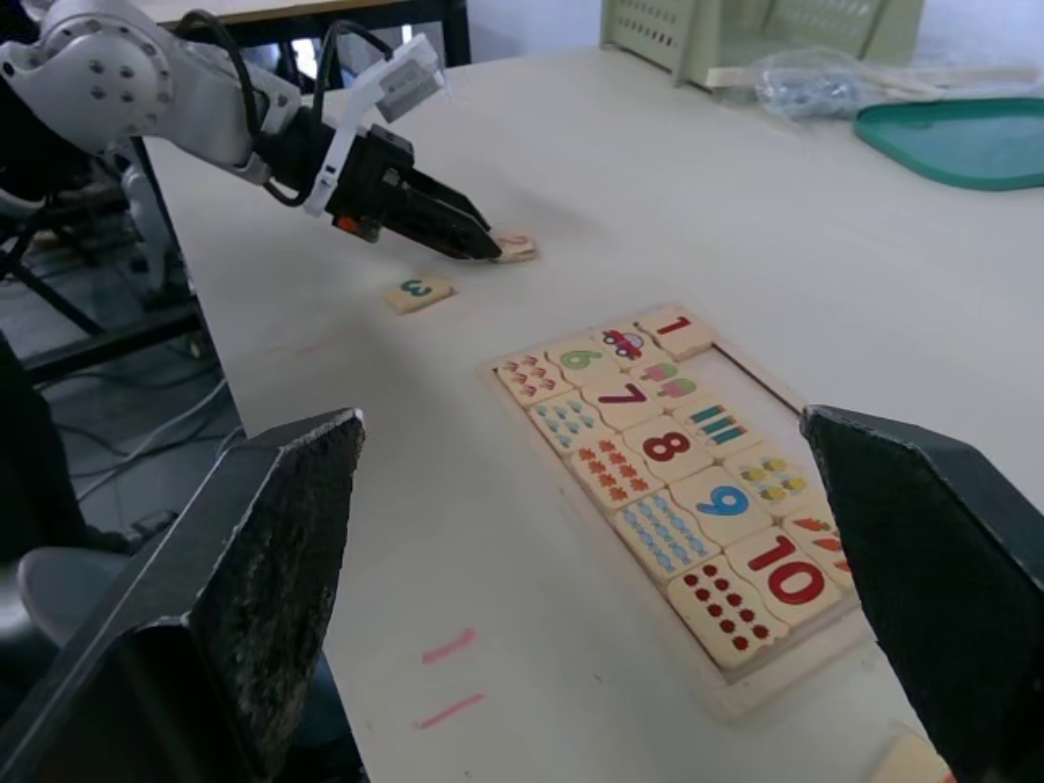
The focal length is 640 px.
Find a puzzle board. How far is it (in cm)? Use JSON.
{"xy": [664, 433], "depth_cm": 29.0}
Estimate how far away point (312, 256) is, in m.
0.441
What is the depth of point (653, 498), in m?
0.262
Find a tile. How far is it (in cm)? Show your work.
Location: (723, 610)
Edges: (694, 569), (757, 652)
Size in the image = √((757 − 694)² + (652 − 569)²) = 104 px
Physical size ≈ 3.5 cm
Depth = focal length × physical size / size in the image = 640 × 3.5 / 104 = 21.5 cm
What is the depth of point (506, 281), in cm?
40.4
